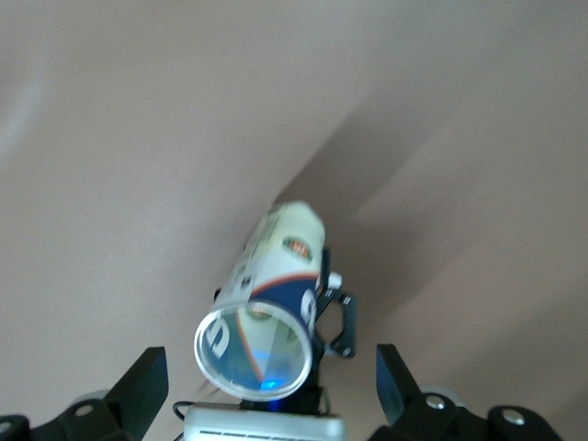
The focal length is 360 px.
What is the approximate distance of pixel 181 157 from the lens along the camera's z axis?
0.379 meters

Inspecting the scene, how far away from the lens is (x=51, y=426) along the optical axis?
0.103 m

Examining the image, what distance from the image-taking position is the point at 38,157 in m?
0.383

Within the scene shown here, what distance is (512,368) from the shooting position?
48.0 centimetres

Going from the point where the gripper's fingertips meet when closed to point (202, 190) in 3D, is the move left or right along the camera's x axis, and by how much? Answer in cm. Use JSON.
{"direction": "left", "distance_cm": 9.3}

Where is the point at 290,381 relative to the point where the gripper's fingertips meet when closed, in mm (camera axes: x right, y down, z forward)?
(7, 41, 59)

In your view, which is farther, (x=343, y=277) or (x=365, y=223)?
(x=343, y=277)

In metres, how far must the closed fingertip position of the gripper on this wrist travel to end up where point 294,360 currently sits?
0.071

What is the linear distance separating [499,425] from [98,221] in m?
0.429

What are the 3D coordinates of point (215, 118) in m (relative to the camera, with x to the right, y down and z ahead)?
(-0.083, -0.105, 0.363)

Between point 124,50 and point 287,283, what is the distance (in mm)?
279

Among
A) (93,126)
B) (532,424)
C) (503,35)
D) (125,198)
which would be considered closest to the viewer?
(532,424)

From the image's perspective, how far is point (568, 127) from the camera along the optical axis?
353mm

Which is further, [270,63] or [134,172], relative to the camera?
[134,172]

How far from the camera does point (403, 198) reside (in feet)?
1.281

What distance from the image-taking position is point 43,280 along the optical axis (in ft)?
1.464

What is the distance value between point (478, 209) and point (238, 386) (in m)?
0.314

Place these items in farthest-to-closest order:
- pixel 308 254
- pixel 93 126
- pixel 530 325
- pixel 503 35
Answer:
1. pixel 530 325
2. pixel 93 126
3. pixel 503 35
4. pixel 308 254

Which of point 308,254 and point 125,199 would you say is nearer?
point 308,254

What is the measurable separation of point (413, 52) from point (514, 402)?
1.613 ft

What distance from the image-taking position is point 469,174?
0.376 meters

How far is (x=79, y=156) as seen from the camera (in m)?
0.381

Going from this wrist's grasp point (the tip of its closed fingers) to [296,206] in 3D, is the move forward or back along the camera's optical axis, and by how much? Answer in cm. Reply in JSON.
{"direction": "forward", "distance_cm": 21.1}

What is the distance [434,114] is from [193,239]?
0.295 metres

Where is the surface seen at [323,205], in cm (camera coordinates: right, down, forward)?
(3.1, -1.8, 39.6)

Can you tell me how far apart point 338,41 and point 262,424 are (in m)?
0.325

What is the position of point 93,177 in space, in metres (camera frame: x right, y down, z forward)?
(-0.224, -0.049, 0.390)
